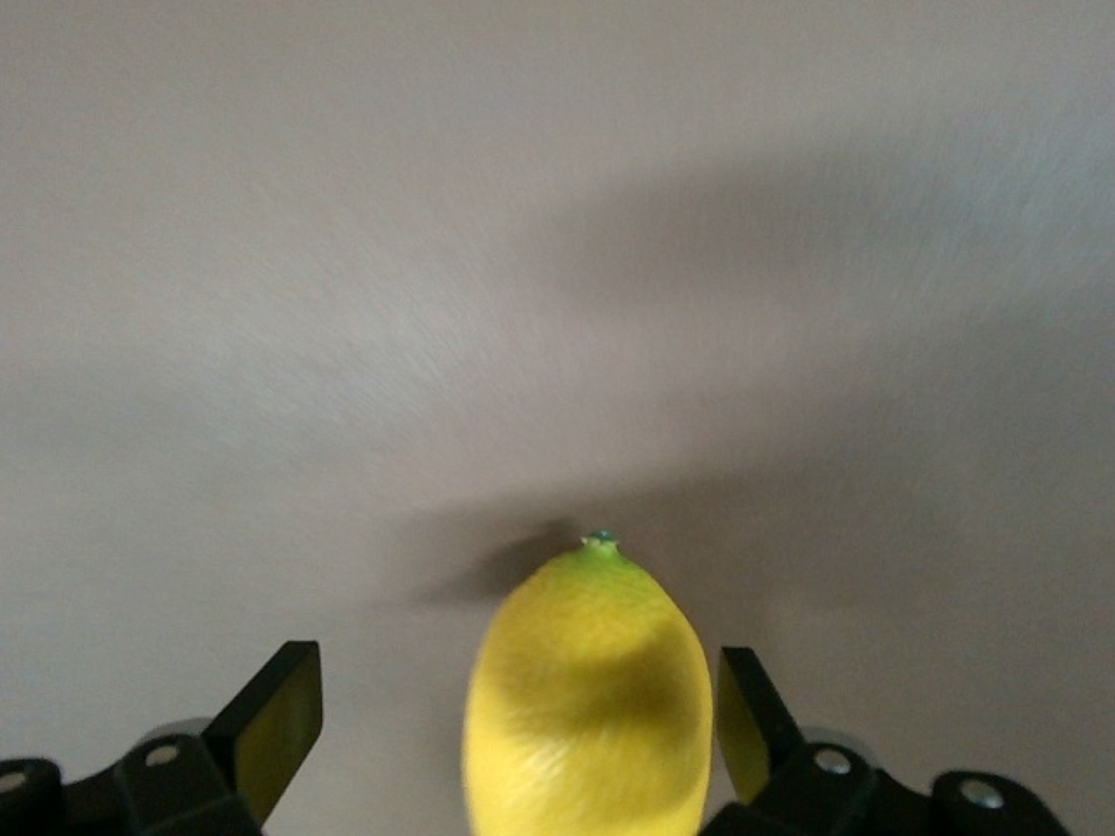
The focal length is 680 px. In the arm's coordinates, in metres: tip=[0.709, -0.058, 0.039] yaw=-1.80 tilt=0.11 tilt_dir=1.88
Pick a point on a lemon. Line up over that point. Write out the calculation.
Lemon: at (589, 699)
Spot straight below the gripper: (520, 680)
Gap right in the picture ≈ 0.017 m
Gap up in the picture ≈ 0.005 m, ignoring height (the point only appears below the landing spot because of the viewpoint)
Picture right, in the arm's axes = (cos(yaw), sin(yaw)) = (cos(-1.80), sin(-1.80)) = (-0.227, -0.974)
Picture up, in the arm's axes = (-sin(yaw), cos(yaw)) = (0.974, -0.227)
Move = gap right · picture right + gap up · picture up = 0.017 · (-0.227, -0.974) + 0.005 · (0.974, -0.227) = (0.001, -0.018) m
New position = tip + move = (0.709, -0.058) + (0.001, -0.018) = (0.710, -0.076) m
Distance to move = √(0.001² + (-0.018)²) = 0.018 m
Lined up before moving (within 0.02 m)? 0.018 < 0.02, so yes
